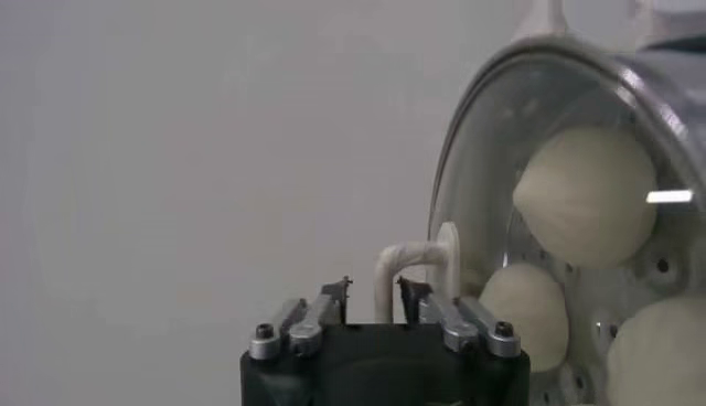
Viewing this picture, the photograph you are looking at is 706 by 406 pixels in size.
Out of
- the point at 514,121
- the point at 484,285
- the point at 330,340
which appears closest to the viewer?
the point at 330,340

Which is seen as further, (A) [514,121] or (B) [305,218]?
(B) [305,218]

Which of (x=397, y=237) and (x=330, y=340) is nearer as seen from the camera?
(x=330, y=340)

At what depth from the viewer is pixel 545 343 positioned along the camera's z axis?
244 mm

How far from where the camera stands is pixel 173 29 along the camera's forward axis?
479 mm

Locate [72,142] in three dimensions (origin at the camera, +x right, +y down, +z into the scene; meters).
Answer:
(-0.370, -0.081, 0.471)

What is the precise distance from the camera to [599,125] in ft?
0.686

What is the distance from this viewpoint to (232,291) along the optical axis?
489 mm

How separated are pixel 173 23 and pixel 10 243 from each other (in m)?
0.356

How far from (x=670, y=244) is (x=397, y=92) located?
15.17 inches

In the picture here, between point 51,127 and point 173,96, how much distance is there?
16.1cm

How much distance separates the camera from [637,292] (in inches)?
7.59

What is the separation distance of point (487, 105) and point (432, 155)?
0.947 ft

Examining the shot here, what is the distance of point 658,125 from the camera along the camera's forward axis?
107 millimetres

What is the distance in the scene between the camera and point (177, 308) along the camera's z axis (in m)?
0.483

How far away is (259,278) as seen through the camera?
49.2 centimetres

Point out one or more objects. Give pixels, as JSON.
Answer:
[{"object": "cream handle", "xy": [414, 254]}]

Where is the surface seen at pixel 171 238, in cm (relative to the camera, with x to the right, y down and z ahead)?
(-24.5, 4.6, 48.2)
